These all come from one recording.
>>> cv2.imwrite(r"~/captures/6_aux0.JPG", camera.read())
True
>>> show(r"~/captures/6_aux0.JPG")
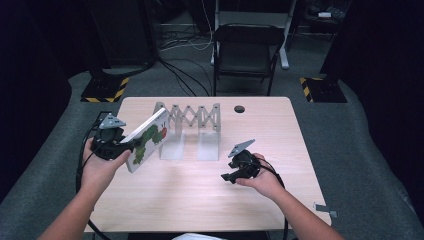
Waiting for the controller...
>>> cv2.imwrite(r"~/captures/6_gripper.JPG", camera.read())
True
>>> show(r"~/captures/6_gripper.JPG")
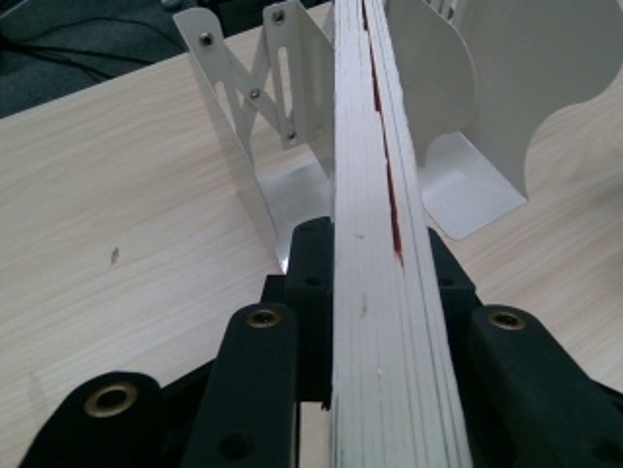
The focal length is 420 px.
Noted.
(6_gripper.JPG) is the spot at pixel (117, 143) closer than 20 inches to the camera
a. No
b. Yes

b

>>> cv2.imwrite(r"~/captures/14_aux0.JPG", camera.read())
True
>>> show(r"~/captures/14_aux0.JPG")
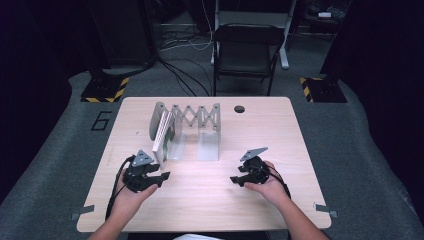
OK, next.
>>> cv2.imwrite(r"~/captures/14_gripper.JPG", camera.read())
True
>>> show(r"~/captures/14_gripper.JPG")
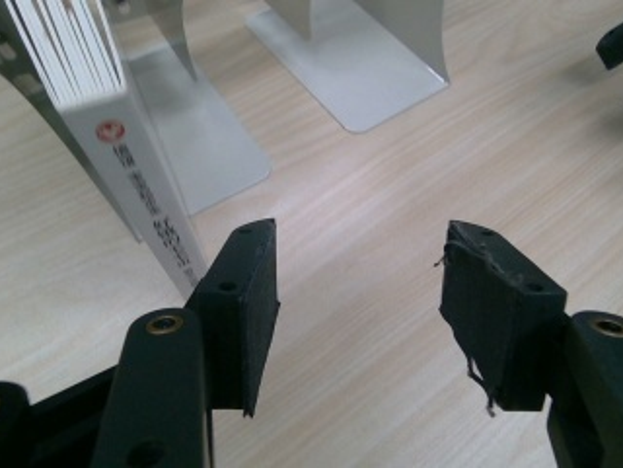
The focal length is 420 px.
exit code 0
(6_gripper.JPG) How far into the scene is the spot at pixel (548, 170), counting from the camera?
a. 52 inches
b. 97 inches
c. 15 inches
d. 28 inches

c

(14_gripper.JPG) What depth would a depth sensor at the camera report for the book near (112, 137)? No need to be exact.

4 inches.

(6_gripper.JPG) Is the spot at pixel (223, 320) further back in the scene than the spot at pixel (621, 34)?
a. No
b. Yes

b

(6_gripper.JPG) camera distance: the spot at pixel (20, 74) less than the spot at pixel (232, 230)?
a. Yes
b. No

b

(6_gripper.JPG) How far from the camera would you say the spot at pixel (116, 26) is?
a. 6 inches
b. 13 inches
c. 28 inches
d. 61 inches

d

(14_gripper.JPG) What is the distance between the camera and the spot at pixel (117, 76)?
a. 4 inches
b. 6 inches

a

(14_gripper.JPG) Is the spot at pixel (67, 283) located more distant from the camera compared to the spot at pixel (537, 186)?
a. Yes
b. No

b

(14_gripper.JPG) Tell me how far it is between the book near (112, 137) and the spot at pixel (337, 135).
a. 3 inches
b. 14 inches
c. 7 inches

c

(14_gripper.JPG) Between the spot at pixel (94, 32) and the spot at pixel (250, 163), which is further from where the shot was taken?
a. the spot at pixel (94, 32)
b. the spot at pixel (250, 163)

b

